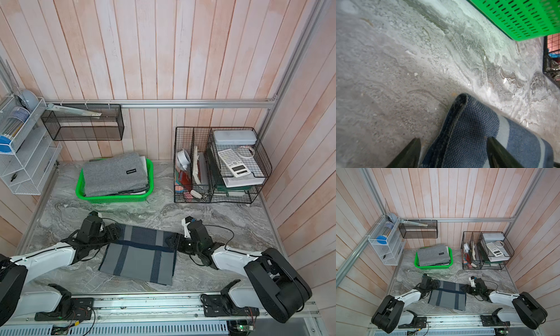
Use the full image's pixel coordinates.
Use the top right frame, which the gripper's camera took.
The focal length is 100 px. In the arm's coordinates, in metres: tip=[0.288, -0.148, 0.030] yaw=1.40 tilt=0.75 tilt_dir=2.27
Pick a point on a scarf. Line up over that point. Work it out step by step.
Scarf: at (474, 132)
Going straight down, the gripper lands at: (453, 140)
Offset right in the image ≈ 0.021 m
Offset up in the image ≈ 0.006 m
Image right, in the arm's axes = (cos(yaw), sin(yaw)) = (cos(1.40), sin(1.40)) = (0.170, 0.985)
Image up, in the arm's axes = (-sin(yaw), cos(yaw)) = (-0.985, 0.170)
Move = offset right * image right + offset up * image up = 0.021 * (0.170, 0.985) + 0.006 * (-0.985, 0.170) = (-0.002, 0.022) m
Goal = tip + move = (0.288, -0.148) + (-0.002, 0.022) = (0.286, -0.126) m
Distance to move = sqrt((-0.002)^2 + 0.022^2) = 0.022 m
Lined up already (within 0.02 m)? 0.022 >= 0.02, so no
